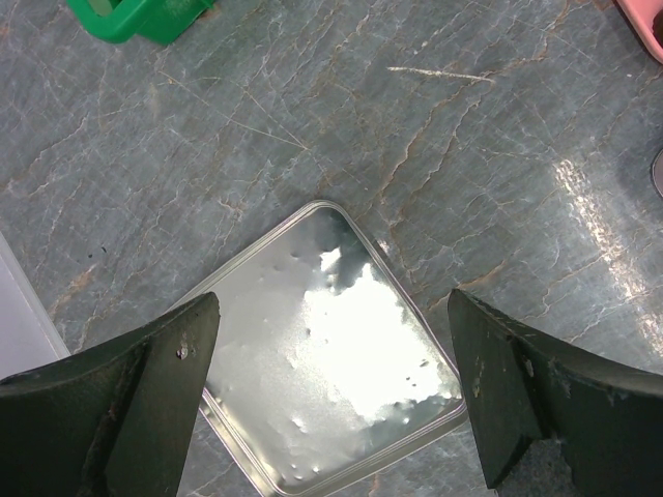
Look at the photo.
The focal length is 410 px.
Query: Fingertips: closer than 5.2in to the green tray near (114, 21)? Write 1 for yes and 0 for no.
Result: 0
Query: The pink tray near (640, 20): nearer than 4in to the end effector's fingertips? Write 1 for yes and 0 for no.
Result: 0
